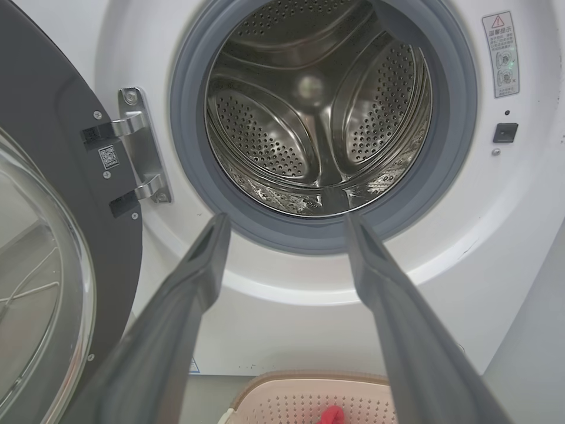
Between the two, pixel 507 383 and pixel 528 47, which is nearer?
pixel 528 47

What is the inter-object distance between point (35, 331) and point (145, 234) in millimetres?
158

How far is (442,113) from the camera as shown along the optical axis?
0.321m

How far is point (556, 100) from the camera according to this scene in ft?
0.883

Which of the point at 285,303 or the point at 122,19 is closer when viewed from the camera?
the point at 122,19

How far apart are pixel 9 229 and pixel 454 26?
1.396 ft

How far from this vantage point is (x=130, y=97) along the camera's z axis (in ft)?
1.042

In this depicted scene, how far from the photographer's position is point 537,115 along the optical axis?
289 millimetres

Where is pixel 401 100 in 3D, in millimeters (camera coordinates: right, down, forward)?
(284, -268, 676)

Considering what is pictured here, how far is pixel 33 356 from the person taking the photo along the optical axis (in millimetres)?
259

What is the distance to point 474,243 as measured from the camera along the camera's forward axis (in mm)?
367

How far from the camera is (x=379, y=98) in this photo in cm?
67.3

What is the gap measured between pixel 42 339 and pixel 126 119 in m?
0.225

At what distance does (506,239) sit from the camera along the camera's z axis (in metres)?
0.357

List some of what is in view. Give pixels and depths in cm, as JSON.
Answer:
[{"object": "drum", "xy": [318, 106], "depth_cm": 67.8}, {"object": "open door", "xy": [6, 235], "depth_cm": 22.8}]

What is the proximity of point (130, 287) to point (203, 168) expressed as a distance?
16.3 cm

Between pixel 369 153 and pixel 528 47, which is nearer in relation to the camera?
pixel 528 47

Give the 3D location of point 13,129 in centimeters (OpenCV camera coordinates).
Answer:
(-20.5, -6.2, 21.7)
